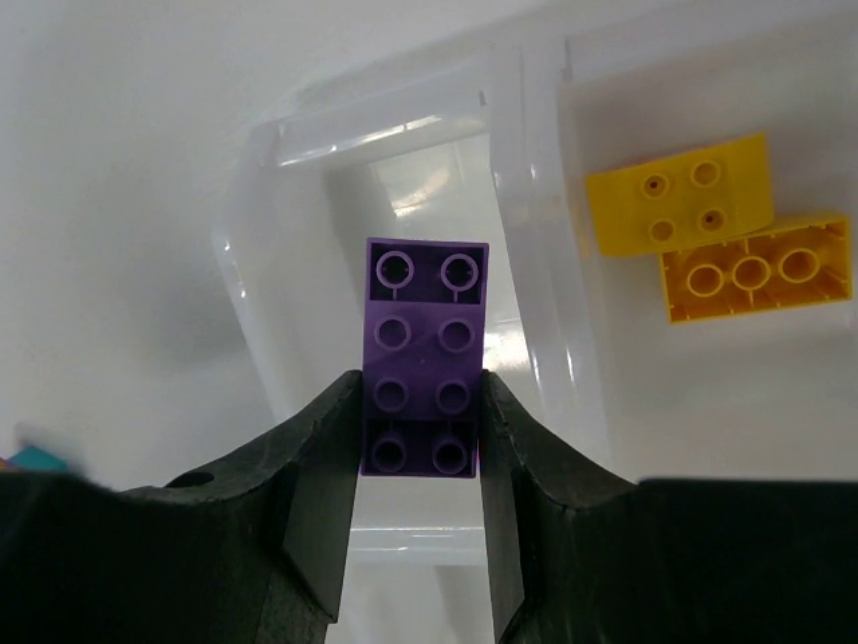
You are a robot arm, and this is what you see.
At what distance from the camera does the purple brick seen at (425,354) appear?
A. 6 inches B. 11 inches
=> A
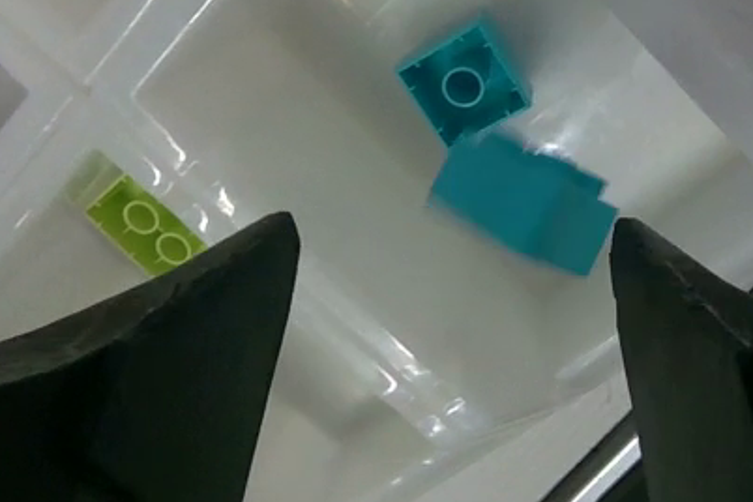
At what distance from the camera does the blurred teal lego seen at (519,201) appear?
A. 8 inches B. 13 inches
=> A
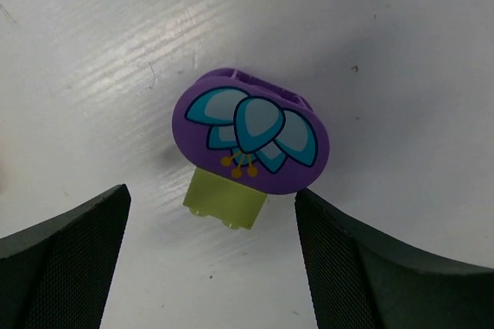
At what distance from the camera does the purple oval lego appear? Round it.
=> 5 inches
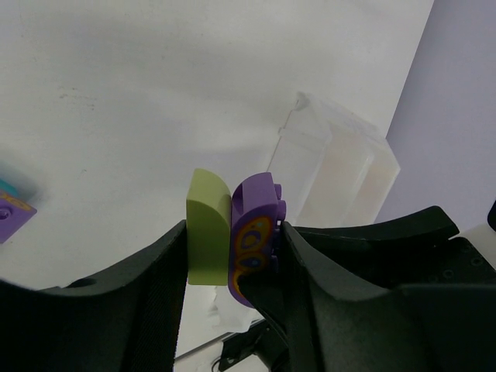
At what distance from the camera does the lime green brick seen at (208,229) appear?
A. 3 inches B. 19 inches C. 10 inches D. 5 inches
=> D
